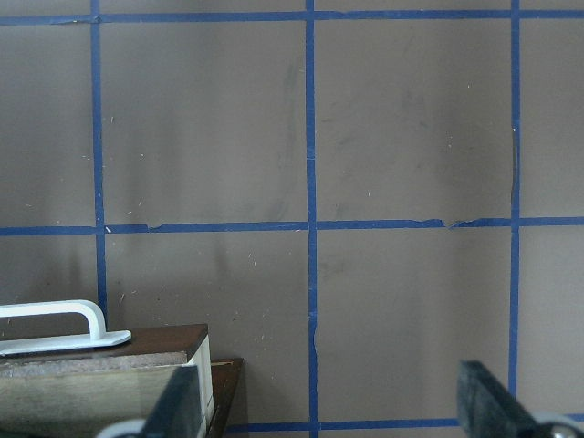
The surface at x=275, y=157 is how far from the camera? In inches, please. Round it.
Roughly 19 in.

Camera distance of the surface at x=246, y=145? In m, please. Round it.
Roughly 0.49 m.

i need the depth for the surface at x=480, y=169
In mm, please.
Roughly 492 mm.

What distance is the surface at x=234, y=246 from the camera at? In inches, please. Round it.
Roughly 19 in.

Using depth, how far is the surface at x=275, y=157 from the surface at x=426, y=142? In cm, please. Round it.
Roughly 18 cm.

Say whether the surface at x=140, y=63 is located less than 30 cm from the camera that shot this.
No.

